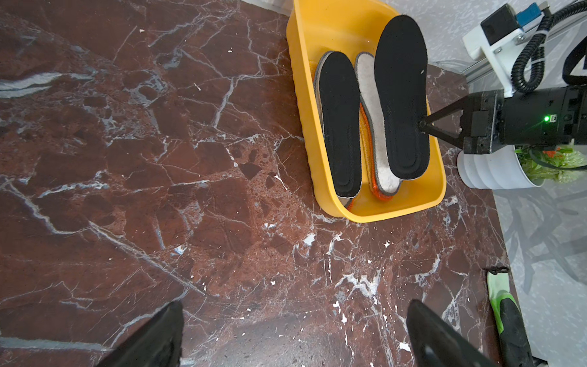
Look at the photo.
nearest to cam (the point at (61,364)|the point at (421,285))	point at (61,364)
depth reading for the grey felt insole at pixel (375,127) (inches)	15.5
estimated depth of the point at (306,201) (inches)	13.5
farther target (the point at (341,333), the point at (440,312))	point at (440,312)
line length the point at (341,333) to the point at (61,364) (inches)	12.3
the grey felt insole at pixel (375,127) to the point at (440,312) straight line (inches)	13.9
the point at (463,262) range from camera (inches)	18.7
